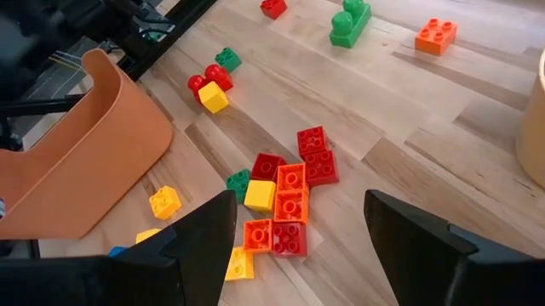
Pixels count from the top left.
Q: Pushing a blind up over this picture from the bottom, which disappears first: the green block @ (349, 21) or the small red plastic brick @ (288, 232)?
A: The small red plastic brick
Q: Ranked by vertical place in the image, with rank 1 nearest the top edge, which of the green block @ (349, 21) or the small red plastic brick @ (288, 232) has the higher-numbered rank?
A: The small red plastic brick
